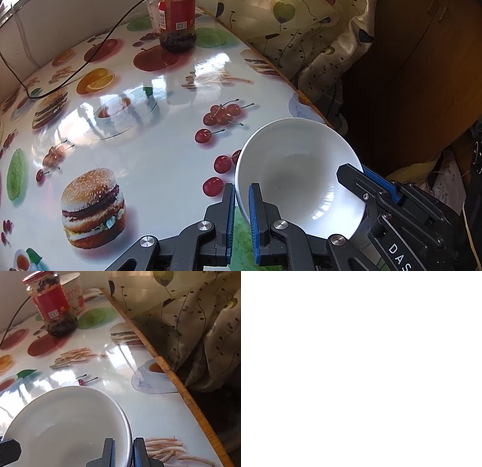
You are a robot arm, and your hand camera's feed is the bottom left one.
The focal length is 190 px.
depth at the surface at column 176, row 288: 366 mm
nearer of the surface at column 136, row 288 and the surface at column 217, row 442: the surface at column 217, row 442
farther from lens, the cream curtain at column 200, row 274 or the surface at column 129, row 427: the cream curtain at column 200, row 274
